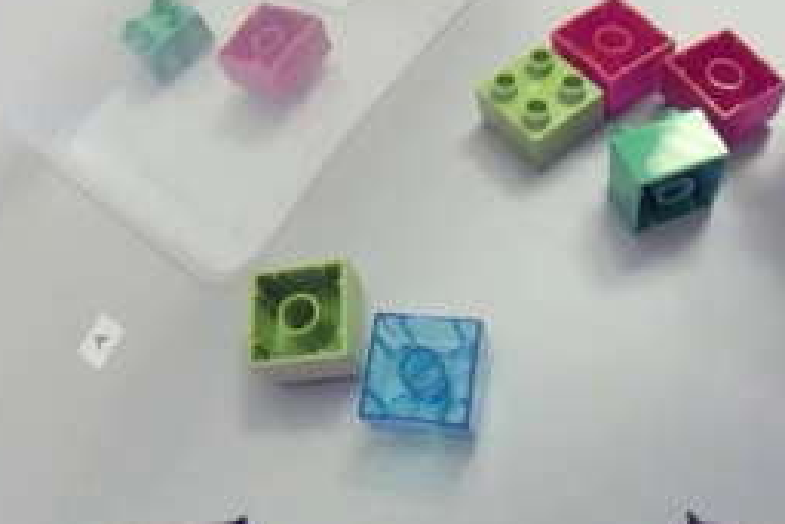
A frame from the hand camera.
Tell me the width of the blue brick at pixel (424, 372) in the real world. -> 33 millimeters
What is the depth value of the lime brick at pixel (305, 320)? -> 215 millimeters
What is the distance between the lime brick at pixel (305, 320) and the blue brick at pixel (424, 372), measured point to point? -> 47 millimeters
